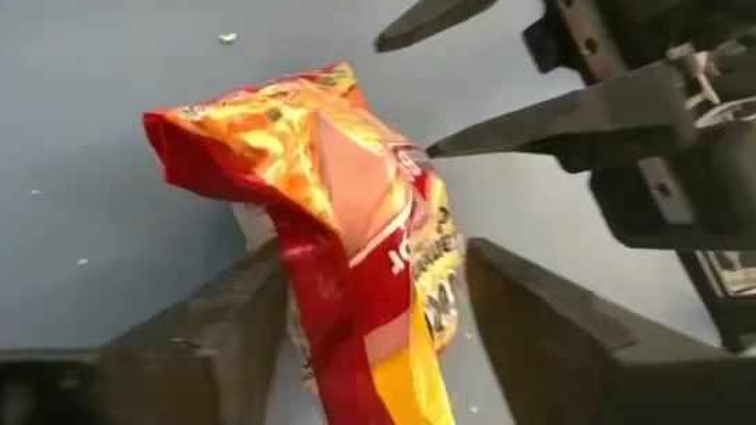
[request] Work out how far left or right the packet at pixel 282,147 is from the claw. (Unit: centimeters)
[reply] 2.1 to the left
